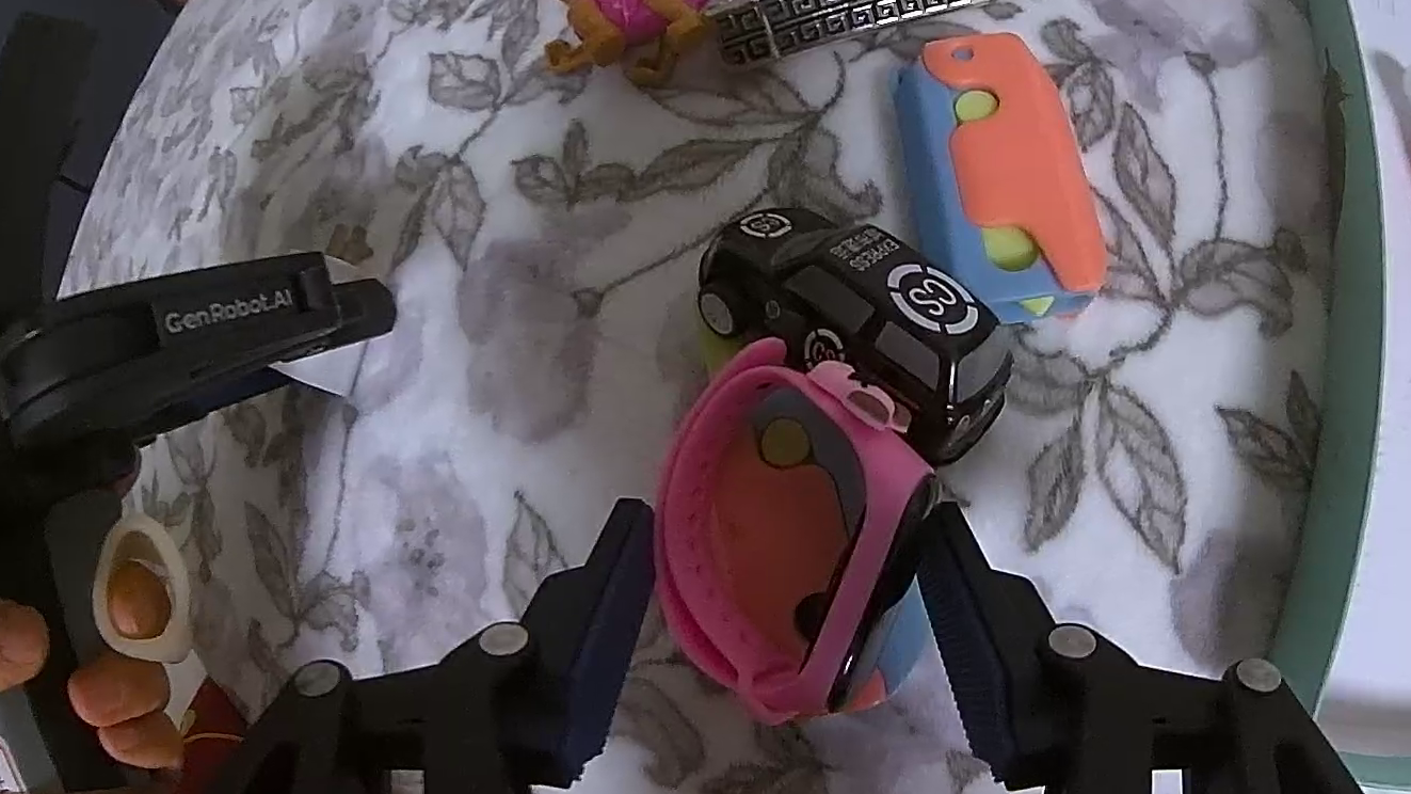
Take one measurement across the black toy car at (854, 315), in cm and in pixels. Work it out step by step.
Actual size ≈ 7.0 cm
Endpoints: (718, 233), (1003, 404)
Apparent size = √((1003 − 718)² + (404 − 233)²) = 332 px
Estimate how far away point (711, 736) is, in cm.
13.7
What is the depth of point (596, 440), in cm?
16.4
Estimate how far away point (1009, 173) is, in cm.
13.5
